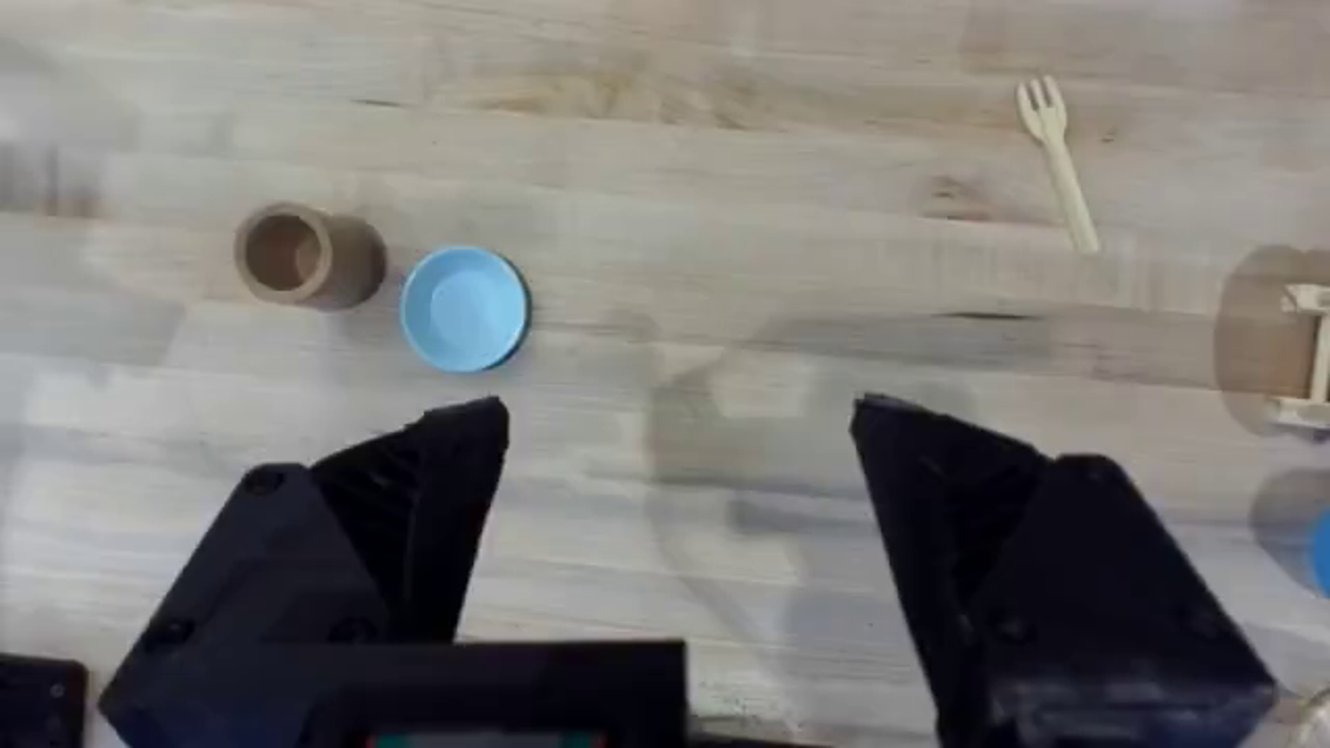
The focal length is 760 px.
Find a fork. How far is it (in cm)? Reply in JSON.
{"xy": [1042, 104], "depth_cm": 46.6}
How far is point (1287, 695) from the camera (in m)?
0.465
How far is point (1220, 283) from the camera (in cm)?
46.7
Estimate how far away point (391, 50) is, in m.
0.485
